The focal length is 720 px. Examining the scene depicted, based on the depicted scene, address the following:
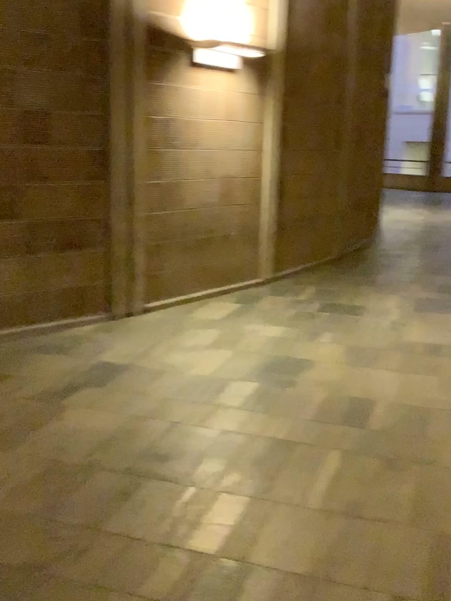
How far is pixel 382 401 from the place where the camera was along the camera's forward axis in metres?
4.13

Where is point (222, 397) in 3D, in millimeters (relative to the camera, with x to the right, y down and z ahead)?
(-14, 555, 4127)

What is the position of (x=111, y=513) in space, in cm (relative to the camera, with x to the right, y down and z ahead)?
(-45, 83, 282)

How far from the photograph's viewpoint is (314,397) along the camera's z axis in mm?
4151

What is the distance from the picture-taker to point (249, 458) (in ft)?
10.9

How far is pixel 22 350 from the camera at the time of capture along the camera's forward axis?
4913mm

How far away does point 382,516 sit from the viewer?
2.84 meters

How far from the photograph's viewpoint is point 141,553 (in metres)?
2.55

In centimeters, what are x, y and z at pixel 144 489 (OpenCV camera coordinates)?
(-34, 79, 302)

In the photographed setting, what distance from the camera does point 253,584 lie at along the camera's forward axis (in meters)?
2.39

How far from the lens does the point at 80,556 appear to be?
2518mm

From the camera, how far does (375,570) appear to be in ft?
8.15
